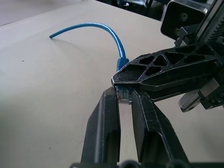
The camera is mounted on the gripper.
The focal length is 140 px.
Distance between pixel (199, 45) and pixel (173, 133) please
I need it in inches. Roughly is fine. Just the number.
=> 3
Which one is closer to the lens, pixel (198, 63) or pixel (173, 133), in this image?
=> pixel (173, 133)
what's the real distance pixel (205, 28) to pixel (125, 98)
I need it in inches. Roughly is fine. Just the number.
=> 3
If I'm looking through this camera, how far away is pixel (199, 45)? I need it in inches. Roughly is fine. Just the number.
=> 4
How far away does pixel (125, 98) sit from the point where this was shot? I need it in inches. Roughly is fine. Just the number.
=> 4
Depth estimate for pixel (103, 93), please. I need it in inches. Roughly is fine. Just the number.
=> 3
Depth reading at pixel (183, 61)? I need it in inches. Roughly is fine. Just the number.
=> 3
